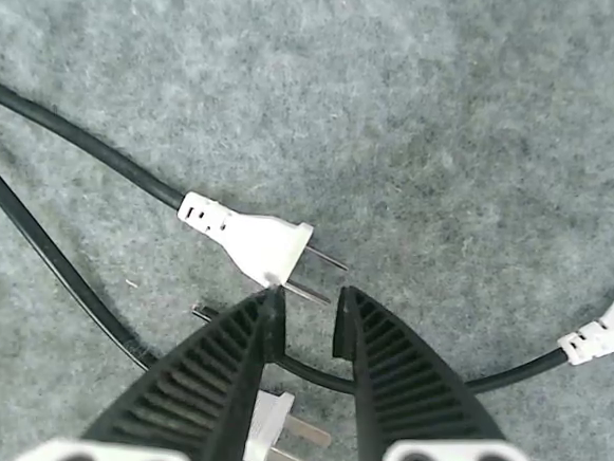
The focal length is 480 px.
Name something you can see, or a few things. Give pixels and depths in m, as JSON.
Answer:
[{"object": "white two-prong plug", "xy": [250, 242], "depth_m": 0.143}, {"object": "white connector", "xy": [608, 331], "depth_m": 0.151}]

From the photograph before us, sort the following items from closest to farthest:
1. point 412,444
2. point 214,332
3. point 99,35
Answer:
point 412,444 < point 214,332 < point 99,35

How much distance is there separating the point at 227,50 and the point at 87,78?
0.044 metres

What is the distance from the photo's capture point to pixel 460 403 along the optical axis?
0.290 feet

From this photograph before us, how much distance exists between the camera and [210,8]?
0.145 meters

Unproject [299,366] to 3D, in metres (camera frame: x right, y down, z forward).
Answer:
(-0.002, 0.044, 0.157)

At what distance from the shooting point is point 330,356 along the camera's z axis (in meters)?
0.160

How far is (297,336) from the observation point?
0.159 metres

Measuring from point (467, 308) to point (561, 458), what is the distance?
0.212 ft

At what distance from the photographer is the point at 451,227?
0.156 meters

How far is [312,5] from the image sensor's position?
5.74 inches

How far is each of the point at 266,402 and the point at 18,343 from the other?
83mm

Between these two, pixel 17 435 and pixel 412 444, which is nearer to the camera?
pixel 412 444

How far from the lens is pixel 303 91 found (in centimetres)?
14.9

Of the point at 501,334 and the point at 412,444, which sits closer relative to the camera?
the point at 412,444

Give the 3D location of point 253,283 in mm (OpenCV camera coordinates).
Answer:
(-18, 17, 157)

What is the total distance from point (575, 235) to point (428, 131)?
59 millimetres

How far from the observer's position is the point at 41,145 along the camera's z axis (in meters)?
0.149
